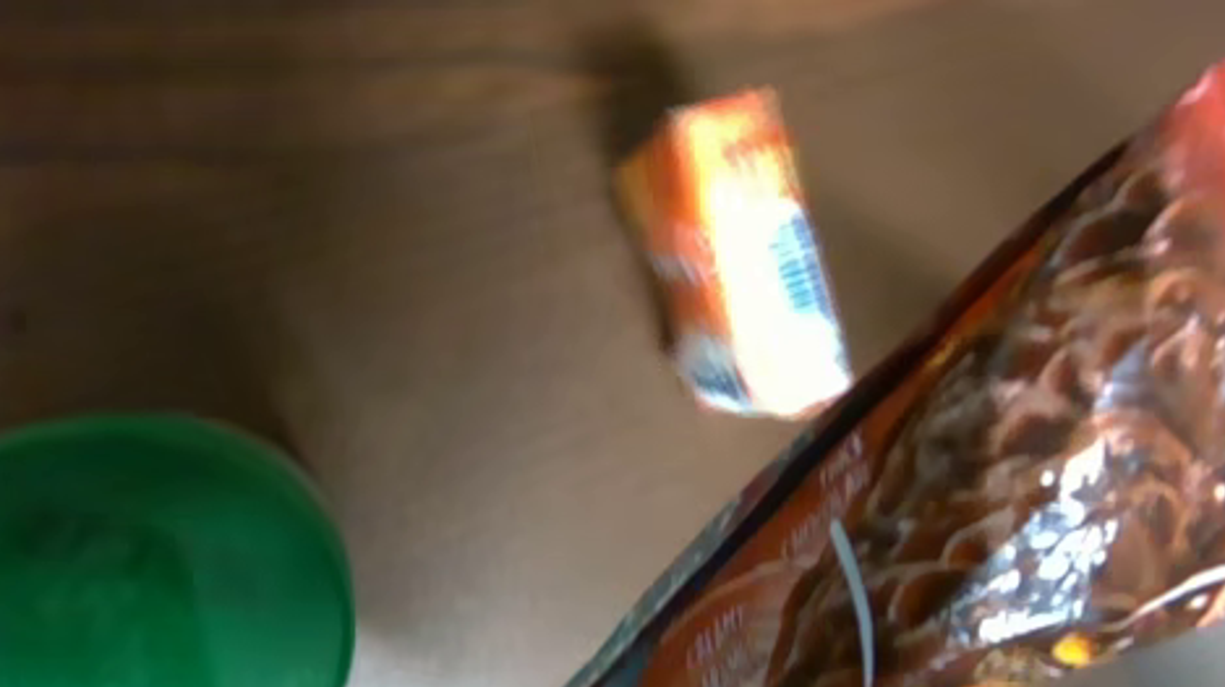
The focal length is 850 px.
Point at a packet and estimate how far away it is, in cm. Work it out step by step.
Pixel: (709, 181)
Edge pixels: (687, 109), (771, 413)
Span in pixels = √((771 − 687)² + (413 − 109)²) = 315 px
Real span ≈ 7.2 cm
Distance = focal length × real span ÷ span in pixels = 850 × 7.2 ÷ 315 = 19.4 cm
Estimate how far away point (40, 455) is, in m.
0.12
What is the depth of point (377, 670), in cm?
21.9
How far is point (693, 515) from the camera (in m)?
0.25
